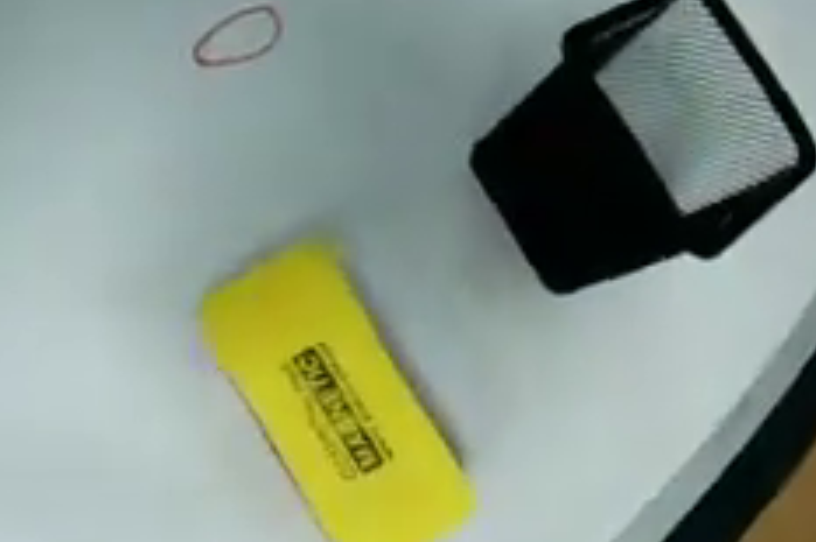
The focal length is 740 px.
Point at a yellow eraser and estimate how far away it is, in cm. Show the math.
Location: (295, 337)
Edges: (275, 444), (398, 371)
Span in the image = √((398 - 275)² + (444 - 371)²) = 143 px
Actual span ≈ 4.8 cm
Depth = focal length × actual span / span in the image = 740 × 4.8 / 143 = 24.8 cm
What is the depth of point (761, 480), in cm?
29.6
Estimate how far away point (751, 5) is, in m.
0.35
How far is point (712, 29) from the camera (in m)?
0.22
